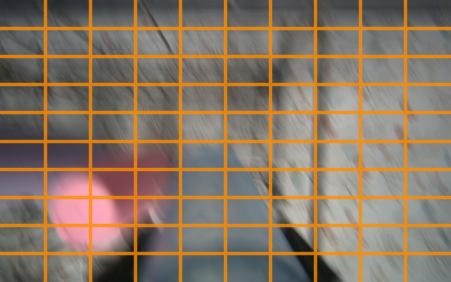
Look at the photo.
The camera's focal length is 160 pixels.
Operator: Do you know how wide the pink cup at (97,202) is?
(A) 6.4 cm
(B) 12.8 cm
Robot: (A) 6.4 cm
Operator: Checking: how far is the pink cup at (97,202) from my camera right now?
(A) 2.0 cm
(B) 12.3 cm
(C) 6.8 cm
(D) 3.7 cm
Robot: (B) 12.3 cm
